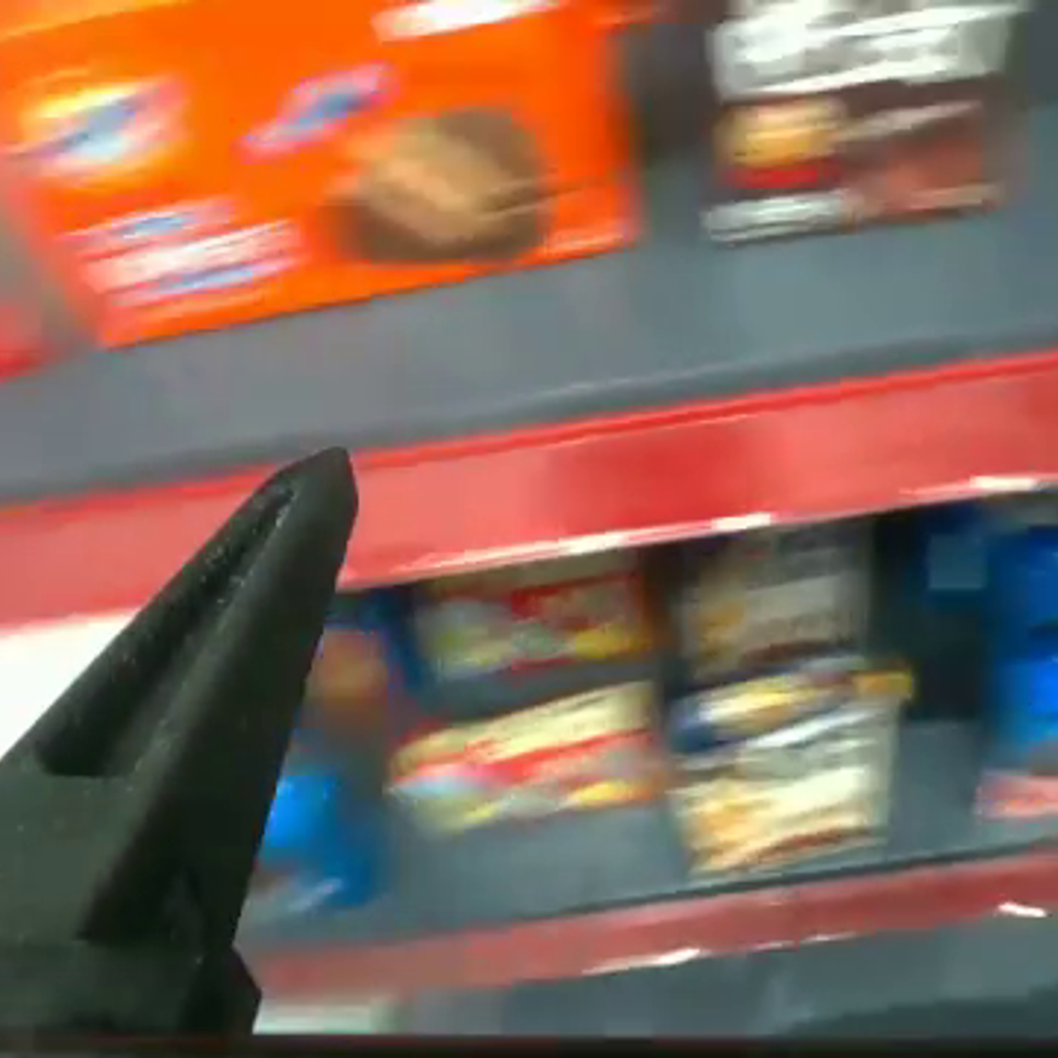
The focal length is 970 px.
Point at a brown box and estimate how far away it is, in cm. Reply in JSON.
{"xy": [856, 119], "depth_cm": 28.9}
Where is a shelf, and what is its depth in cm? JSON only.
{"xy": [7, 574], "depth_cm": 30.9}
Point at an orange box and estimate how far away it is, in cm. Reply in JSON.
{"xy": [271, 133], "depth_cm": 28.0}
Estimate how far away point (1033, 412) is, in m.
0.282
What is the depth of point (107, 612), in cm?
31.7
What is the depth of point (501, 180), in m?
0.300
